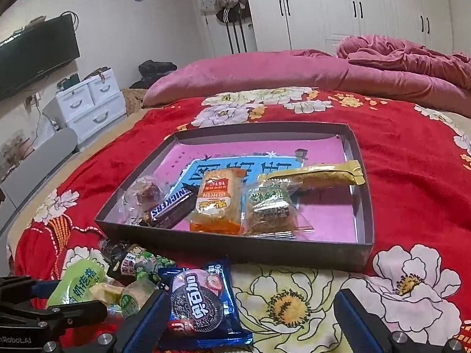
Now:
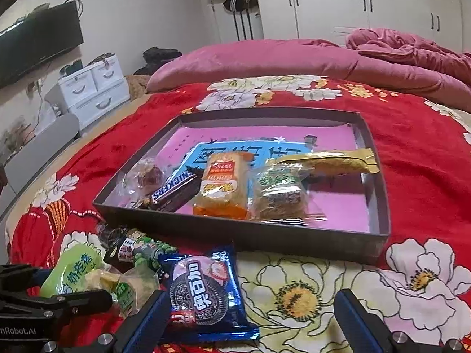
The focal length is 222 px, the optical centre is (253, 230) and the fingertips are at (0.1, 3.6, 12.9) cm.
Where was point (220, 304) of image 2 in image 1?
[216, 313]
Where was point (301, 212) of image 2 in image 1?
[290, 226]
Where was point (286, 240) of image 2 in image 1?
[277, 252]
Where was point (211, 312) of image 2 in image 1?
[208, 320]
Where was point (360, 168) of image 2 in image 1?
[346, 180]
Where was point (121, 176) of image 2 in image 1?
[120, 193]
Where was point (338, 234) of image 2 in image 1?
[324, 245]
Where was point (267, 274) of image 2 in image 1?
[260, 284]
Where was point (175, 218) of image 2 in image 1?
[173, 234]
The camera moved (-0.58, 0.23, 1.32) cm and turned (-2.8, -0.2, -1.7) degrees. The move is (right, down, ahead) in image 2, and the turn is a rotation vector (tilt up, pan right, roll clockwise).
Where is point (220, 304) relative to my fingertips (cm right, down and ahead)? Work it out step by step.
Match in image 1: (216, 313)
Lens distortion: small
With the camera's turn undone = (216, 313) rotated by (2.8, 0.2, 1.7) degrees = (215, 300)
Parallax in x = 215 − 220 = -5 px, too small to triangulate
Depth by eye ≈ 13.4 cm
Right of the camera ≈ -2.1 cm
Down from the camera ≈ 4.7 cm
From the fingertips = (right, down, depth) − fingertips = (-2.1, 4.7, 13.4) − (0.1, 3.6, 12.9) = (-2.2, 1.1, 0.5) cm
If I closed now, would that point be between the fingertips? maybe
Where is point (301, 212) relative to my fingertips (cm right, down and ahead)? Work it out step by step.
Match in image 1: (290, 226)
Lens distortion: small
With the camera's turn undone = (290, 226) rotated by (2.8, 0.2, 1.7) degrees = (291, 216)
Parallax in x = 291 − 301 = -10 px
Pixels from centre = 291 − 253 = 38 px
Depth = (focal length × move right − pixels from centre × move ahead) / parallax = (222 × (-0.58) − 38 × 1.32) / (-10) = (-128.76 − 50.16) / (-10) = -178.92 / (-10) = 17.9 cm
Right of the camera = (x − centre x) × depth / focal length = (301 − 253) × 17.9 / 222 = 3.9 cm
Down from the camera = (y − centre y) × depth / focal length = (212 − 230) × 17.9 / 222 = -1.5 cm
From the fingertips = (right, down, depth) − fingertips = (3.9, -1.5, 17.9) − (0.1, 3.6, 12.9) = (3.8, -5.1, 5.0) cm
If I closed now, would that point be between the fingertips? no
